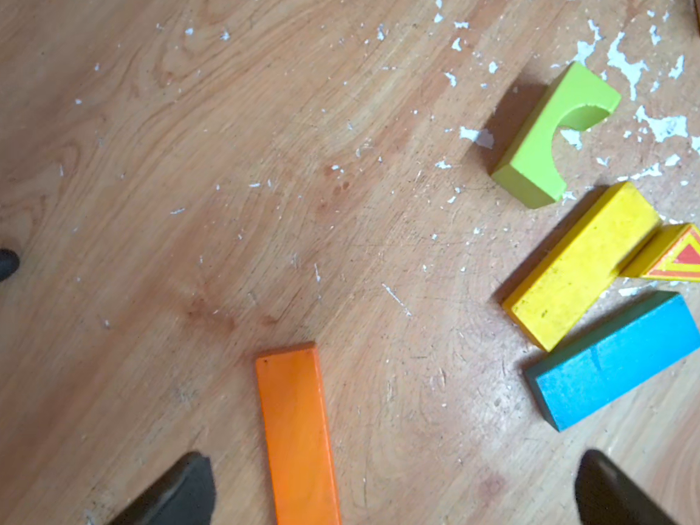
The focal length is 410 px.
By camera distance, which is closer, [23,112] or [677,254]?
[677,254]

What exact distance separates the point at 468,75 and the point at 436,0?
0.042 m

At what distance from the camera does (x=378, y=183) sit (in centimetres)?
21.3

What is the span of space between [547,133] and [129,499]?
0.260m

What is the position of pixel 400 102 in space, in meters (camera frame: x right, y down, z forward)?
(0.028, -0.080, 0.212)

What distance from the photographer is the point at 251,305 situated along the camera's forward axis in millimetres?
214

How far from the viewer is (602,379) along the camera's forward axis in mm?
197

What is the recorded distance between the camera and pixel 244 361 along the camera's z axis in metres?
0.214

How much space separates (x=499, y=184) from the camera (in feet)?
0.688

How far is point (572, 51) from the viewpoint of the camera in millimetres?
211

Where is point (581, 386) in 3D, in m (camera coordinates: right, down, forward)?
(0.117, 0.058, 0.197)

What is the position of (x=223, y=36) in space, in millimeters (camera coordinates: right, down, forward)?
(-64, -110, 214)

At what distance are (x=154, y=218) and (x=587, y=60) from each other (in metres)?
0.245

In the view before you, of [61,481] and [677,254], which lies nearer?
[677,254]

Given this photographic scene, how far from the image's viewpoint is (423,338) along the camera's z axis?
213mm

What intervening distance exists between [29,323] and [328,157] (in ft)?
0.533

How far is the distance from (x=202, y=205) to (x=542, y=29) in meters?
0.204

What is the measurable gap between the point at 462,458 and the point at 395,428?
3.8cm

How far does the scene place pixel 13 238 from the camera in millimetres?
216

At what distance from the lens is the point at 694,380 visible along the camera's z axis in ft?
0.690
